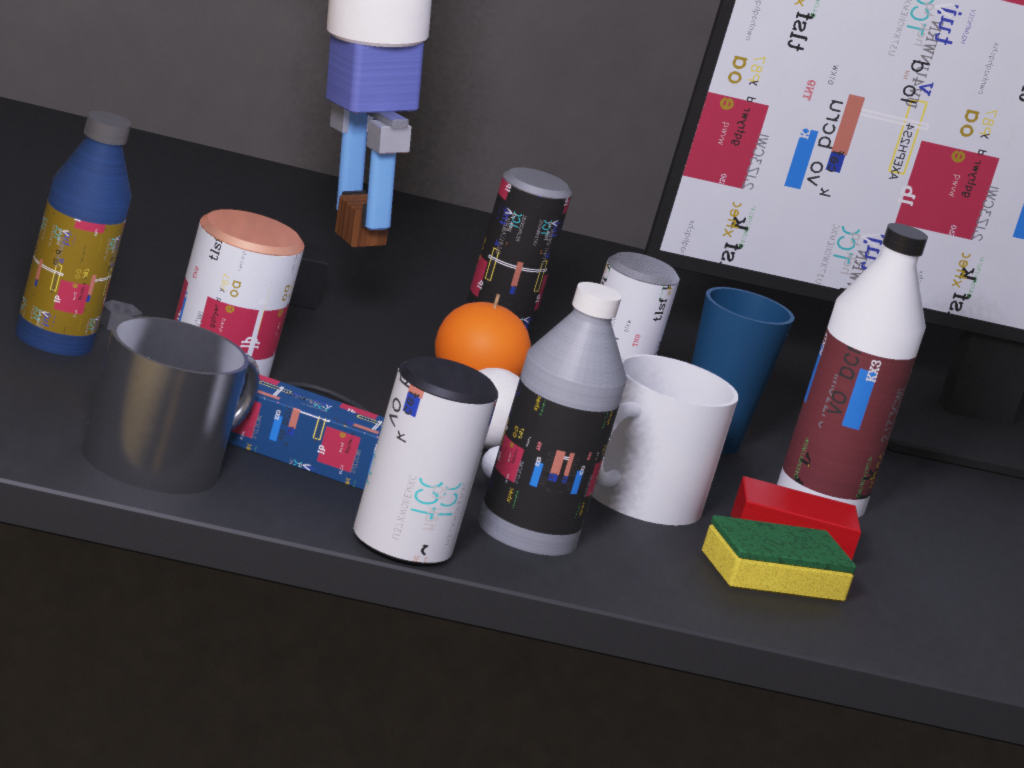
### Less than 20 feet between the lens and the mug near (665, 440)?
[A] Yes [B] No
[A] Yes

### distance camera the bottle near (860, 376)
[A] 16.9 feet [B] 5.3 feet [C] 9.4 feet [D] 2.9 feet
[C] 9.4 feet

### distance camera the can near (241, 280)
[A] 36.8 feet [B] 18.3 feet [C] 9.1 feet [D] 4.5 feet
[C] 9.1 feet

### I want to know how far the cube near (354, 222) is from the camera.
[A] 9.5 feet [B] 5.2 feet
[A] 9.5 feet

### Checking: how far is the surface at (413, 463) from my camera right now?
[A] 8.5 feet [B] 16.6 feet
[A] 8.5 feet

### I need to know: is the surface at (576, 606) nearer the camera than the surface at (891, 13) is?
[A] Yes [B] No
[A] Yes

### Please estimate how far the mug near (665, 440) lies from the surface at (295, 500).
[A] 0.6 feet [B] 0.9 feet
[B] 0.9 feet

